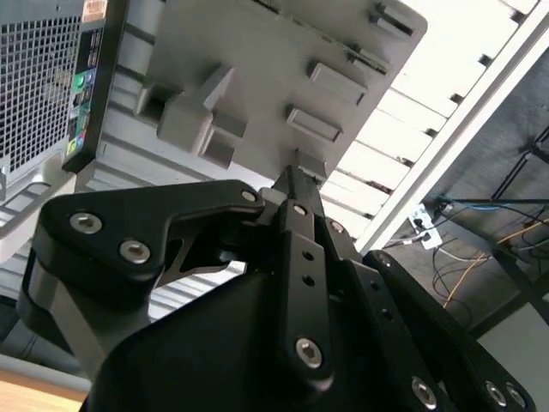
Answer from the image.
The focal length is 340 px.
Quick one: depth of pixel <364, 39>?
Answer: 30.5 centimeters
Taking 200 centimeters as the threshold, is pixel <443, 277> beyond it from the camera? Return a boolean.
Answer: false
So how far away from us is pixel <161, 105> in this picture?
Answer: 33.0 centimeters
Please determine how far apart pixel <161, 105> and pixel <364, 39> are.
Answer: 19.9 centimeters
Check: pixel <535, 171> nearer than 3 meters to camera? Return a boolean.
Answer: true
